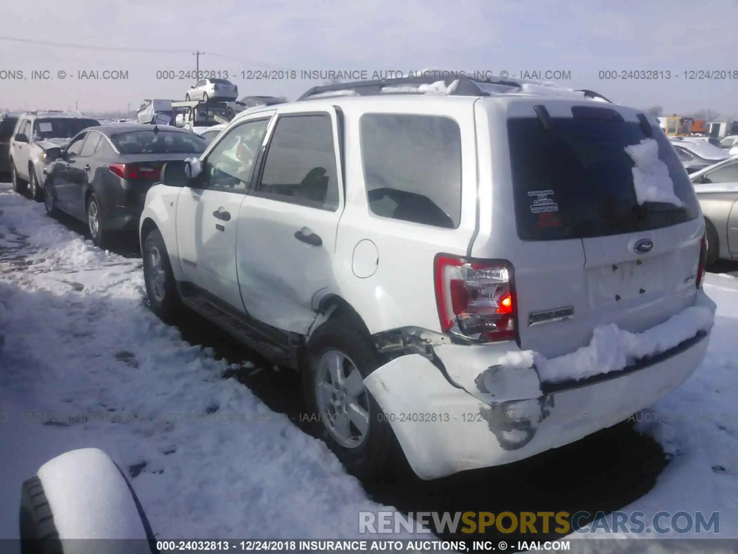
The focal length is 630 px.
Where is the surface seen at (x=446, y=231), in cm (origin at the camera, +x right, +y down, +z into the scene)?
(33, -19, 268)

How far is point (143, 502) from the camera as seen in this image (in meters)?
3.03

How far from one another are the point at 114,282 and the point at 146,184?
153 cm

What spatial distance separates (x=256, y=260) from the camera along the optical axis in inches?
156

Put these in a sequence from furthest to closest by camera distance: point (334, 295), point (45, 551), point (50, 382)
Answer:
1. point (50, 382)
2. point (334, 295)
3. point (45, 551)

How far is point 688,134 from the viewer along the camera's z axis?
38.2 meters

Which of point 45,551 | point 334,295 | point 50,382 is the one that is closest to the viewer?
point 45,551

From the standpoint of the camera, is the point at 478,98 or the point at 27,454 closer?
the point at 478,98

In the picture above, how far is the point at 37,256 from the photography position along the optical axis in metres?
8.01

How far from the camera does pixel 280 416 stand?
3936mm

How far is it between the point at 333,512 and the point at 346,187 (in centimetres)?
161

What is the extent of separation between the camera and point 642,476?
3385 millimetres

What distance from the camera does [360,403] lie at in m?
3.25

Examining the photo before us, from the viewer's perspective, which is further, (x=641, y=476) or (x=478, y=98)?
(x=641, y=476)

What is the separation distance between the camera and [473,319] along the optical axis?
8.43 ft

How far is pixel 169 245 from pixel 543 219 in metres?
3.58

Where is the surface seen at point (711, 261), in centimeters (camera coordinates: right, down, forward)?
(424, -19, 781)

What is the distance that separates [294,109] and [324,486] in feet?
7.35

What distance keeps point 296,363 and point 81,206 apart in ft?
20.6

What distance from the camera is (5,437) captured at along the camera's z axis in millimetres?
3508

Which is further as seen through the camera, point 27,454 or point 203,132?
point 203,132

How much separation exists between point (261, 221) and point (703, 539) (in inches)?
112

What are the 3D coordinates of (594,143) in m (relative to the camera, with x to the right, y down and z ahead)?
(1.05, -0.62, 2.93)
